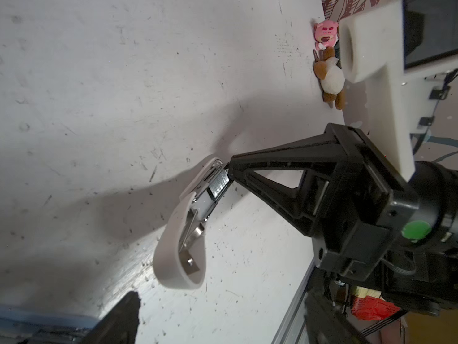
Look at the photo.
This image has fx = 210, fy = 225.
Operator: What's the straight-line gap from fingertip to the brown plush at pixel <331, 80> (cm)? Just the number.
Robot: 40.9
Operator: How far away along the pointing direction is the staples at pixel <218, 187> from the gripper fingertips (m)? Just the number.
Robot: 0.086
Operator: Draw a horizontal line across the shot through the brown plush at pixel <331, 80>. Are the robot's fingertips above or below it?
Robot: Below.
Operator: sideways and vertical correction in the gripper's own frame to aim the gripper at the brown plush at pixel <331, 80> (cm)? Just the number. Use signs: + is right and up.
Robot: 20.4, 6.9
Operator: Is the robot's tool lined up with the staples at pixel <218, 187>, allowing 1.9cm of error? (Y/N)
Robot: Y.
